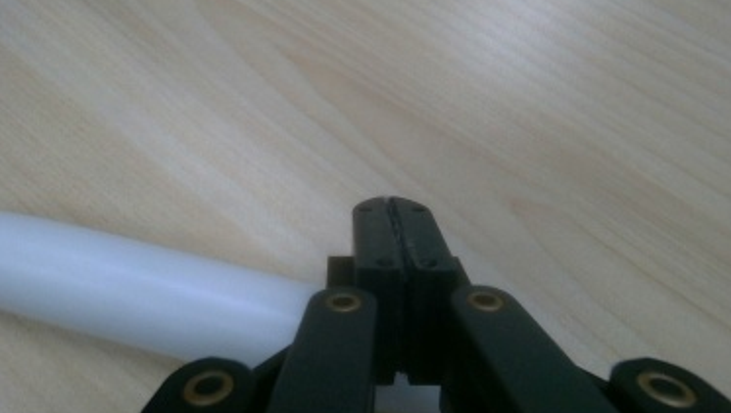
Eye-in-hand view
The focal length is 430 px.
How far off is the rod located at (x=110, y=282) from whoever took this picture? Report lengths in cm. Roughly 10.5 cm.
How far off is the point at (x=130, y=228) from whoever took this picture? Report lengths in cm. Roughly 12.8 cm.
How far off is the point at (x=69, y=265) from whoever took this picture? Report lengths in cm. Roughly 10.6 cm.
